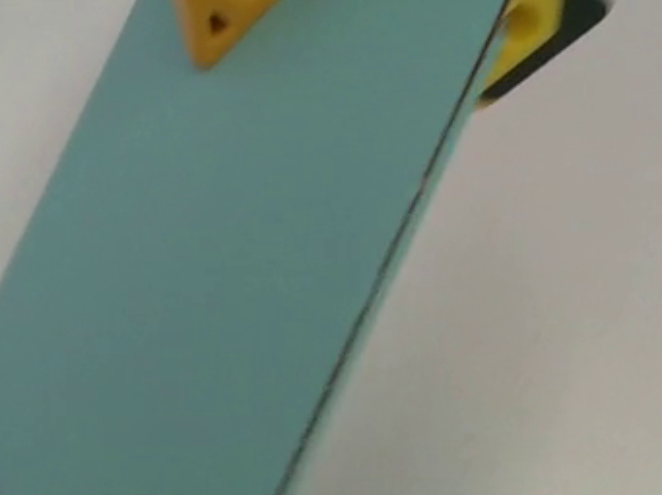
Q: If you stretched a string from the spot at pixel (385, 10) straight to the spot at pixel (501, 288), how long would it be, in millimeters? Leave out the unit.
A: 165
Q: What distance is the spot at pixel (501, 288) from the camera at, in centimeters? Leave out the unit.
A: 27.9
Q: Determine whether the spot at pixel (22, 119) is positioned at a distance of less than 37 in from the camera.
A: yep
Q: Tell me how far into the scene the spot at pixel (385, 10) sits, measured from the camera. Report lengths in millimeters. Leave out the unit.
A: 134
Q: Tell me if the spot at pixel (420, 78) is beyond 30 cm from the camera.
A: nope
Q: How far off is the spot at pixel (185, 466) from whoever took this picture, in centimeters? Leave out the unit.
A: 12.4
